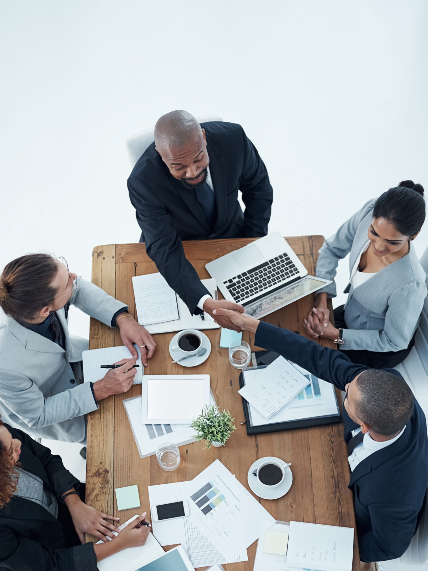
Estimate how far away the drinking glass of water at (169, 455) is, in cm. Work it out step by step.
Endpoints: (168, 443), (168, 471)
Real span: about 9.6 cm
Span in pixels = 471 - 443 = 28 px
Focal length: about 530 px
Distance = focal length * real span / span in pixels = 530 * 9.6 / 28 = 181.7 cm
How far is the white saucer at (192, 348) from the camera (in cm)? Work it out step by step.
Endpoints: (169, 347), (211, 347)
Real span: about 15.8 cm
Span in pixels = 211 - 169 = 42 px
Distance = focal length * real span / span in pixels = 530 * 15.8 / 42 = 199.4 cm
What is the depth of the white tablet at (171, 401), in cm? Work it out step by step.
Endpoints: (141, 397), (209, 397)
Real span: about 24.6 cm
Span in pixels = 209 - 141 = 68 px
Distance = focal length * real span / span in pixels = 530 * 24.6 / 68 = 191.7 cm
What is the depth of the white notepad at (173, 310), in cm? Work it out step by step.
Endpoints: (133, 294), (216, 294)
Real span: about 33.0 cm
Span in pixels = 216 - 133 = 83 px
Distance = focal length * real span / span in pixels = 530 * 33.0 / 83 = 210.7 cm
